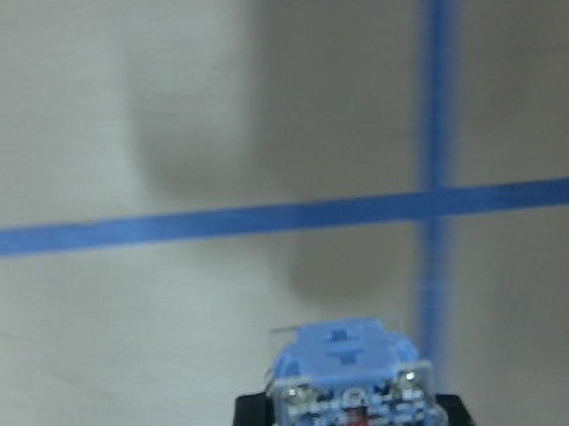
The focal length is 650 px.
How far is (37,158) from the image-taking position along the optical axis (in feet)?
0.72

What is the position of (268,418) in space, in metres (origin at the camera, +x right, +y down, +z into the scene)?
(-0.003, 0.044, 0.141)

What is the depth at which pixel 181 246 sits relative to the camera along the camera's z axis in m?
0.23

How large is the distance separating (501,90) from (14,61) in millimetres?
161

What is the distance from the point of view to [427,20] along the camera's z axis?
0.700ft

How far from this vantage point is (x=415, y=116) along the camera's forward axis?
8.77 inches

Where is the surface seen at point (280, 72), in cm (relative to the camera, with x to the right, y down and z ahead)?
(-0.1, -4.7, 21.6)

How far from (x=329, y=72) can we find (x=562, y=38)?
7.9cm

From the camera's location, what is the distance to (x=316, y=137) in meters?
0.22

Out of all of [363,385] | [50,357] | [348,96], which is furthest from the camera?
[50,357]

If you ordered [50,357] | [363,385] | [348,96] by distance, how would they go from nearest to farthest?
[363,385] → [348,96] → [50,357]

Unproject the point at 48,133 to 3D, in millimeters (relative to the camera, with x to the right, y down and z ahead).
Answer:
(-78, -26, 218)

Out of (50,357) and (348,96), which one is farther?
(50,357)

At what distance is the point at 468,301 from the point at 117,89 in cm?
14.7

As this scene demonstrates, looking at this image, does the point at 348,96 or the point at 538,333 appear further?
the point at 538,333

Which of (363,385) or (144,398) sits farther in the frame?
(144,398)

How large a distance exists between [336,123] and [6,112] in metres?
0.11

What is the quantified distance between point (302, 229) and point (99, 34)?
94 millimetres

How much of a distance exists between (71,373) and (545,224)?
0.599ft

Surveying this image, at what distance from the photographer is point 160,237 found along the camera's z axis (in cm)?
23.1

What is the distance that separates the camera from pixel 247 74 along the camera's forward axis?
21.5 cm

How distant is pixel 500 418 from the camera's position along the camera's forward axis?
10.26 inches

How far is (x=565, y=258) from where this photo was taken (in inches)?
9.51
